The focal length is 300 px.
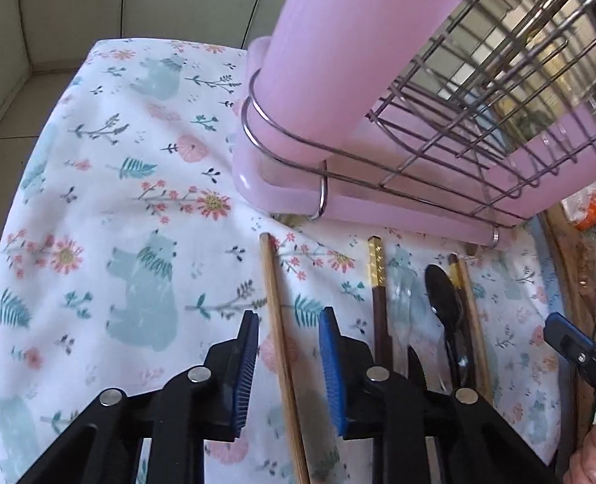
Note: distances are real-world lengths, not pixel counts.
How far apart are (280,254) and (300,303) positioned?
0.102ft

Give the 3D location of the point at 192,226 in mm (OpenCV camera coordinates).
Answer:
(-60, -9, 162)

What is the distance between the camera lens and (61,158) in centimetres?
13.8

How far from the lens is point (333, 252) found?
18.6cm

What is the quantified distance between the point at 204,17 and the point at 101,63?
0.704 m

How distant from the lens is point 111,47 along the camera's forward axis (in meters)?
0.185

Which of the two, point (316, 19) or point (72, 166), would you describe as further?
point (72, 166)

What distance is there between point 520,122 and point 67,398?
0.637 m

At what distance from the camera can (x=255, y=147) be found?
156 millimetres

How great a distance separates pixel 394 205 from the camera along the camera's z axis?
18.3 cm

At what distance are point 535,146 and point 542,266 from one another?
27.0cm

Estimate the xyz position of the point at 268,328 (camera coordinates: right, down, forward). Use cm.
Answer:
(-1.6, 4.6, 15.5)

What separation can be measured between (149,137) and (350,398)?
18.3cm

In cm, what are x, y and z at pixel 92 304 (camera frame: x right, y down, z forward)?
(-10.3, 3.2, 12.2)

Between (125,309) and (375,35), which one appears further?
(125,309)

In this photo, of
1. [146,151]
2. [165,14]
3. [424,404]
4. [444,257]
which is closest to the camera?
[424,404]

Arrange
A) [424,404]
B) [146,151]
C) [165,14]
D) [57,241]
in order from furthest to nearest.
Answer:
[165,14] → [146,151] → [57,241] → [424,404]

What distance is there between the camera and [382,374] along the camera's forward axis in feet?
0.258

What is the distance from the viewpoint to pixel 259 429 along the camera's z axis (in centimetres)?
13.0

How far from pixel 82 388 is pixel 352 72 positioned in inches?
7.37

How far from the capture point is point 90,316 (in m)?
0.119

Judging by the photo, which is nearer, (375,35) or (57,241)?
(375,35)

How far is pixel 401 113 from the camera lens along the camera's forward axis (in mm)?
240
